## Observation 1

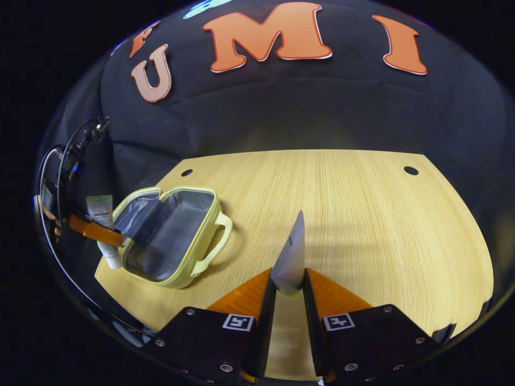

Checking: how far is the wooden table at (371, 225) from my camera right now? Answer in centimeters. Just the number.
30.4
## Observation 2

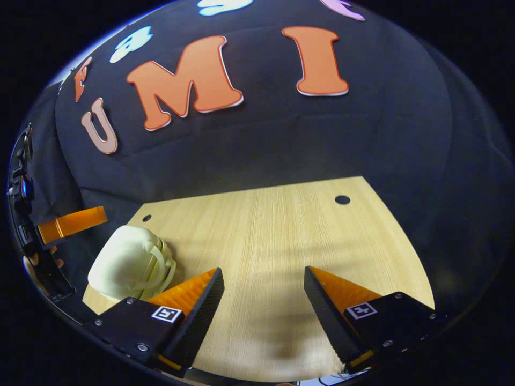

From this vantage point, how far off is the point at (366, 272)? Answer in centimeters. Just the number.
30.3
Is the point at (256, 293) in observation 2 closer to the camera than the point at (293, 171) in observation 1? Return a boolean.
True
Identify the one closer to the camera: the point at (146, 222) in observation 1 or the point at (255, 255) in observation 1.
point at (255, 255) in observation 1
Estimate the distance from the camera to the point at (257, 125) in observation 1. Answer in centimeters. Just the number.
57.1
